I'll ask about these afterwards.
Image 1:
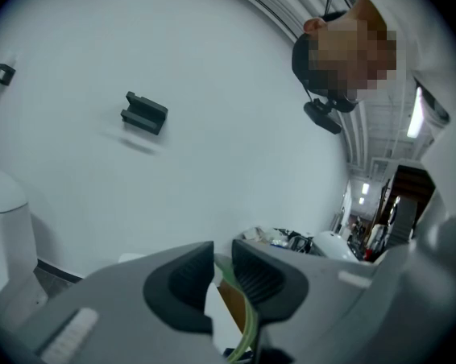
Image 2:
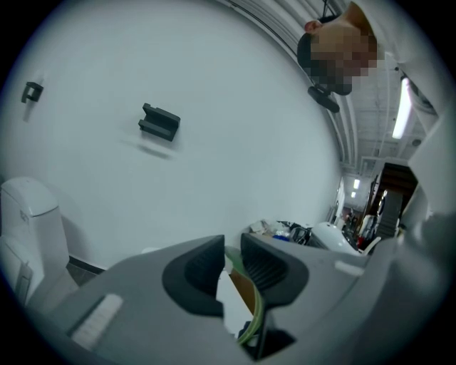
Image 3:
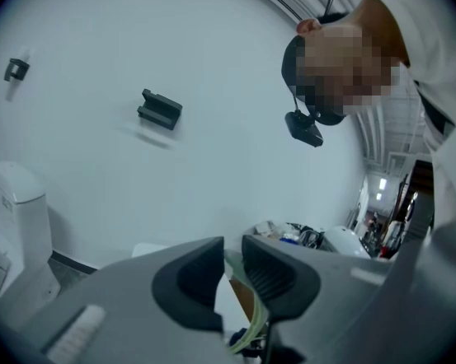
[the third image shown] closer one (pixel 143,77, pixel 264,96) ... pixel 143,77
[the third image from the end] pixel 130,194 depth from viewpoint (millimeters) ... 451
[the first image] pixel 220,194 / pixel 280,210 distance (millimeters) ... 622
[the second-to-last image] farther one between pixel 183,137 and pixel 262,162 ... pixel 262,162
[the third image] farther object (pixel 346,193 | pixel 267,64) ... pixel 346,193
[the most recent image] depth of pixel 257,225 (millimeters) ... 857
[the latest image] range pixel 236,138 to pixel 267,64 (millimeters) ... 583
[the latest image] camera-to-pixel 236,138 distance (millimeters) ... 653
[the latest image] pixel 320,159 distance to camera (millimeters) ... 1028
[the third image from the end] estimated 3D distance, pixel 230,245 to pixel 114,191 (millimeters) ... 763
